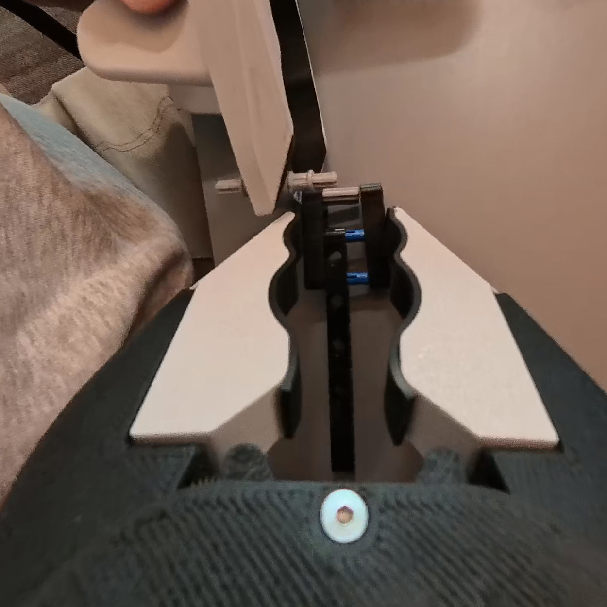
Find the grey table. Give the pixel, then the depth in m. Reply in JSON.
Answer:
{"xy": [511, 132], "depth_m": 0.134}

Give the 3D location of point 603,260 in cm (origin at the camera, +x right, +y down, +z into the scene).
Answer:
(10.3, -1.6, 12.3)

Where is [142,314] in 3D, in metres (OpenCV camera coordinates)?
(-0.065, 0.001, 0.174)

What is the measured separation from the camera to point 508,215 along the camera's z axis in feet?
0.440

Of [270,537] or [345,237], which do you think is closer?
[270,537]

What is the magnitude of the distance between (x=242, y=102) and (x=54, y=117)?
9.92 inches

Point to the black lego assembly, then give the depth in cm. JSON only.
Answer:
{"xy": [342, 263], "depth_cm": 13.9}

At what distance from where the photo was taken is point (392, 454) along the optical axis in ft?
0.483

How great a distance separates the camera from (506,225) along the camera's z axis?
134 millimetres

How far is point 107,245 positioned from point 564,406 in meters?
0.168

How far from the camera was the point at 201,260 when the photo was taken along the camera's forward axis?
0.192 meters

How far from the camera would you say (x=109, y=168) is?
7.71 inches

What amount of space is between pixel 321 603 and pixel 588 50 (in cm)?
18.3

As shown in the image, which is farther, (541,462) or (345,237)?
(345,237)

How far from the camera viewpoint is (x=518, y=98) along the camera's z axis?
0.133 m

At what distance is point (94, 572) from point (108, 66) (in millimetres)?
119

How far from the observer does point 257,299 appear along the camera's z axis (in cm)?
9.2

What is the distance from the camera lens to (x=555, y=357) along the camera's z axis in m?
0.074
